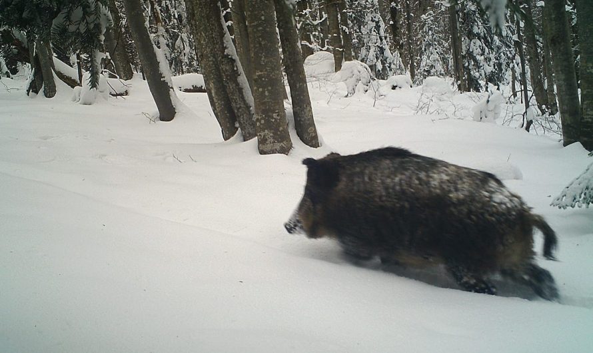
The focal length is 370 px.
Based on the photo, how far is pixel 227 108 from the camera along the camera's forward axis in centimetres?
598

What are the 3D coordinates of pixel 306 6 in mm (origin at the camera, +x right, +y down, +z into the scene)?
(462, -8103, 17828)

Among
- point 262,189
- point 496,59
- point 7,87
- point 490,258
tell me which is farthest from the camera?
point 496,59

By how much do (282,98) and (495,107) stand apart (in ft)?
19.0

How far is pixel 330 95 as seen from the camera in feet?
45.4

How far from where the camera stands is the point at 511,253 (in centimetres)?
236

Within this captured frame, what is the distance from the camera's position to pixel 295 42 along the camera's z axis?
5.76 m

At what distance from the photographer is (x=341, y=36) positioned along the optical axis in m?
16.5

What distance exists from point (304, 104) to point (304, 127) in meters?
0.36

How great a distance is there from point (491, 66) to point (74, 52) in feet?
62.6

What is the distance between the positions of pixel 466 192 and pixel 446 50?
37.8m

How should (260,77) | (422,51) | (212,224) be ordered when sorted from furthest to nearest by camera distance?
(422,51) → (260,77) → (212,224)

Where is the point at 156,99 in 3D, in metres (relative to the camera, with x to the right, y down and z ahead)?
(-3.22, -1.77, 8.58)

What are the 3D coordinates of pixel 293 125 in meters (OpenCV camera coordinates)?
(-0.05, -0.80, 5.86)

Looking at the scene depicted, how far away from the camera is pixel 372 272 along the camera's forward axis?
2.57 meters

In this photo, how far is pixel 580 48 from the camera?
5.21 m

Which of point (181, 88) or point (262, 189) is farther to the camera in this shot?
point (181, 88)

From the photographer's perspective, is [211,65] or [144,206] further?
[211,65]

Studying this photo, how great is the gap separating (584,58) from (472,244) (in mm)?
4437

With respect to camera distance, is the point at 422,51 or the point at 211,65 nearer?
the point at 211,65

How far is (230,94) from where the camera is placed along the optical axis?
5.86m

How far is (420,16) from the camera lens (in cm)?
2753

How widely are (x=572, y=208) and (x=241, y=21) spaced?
6.81 m
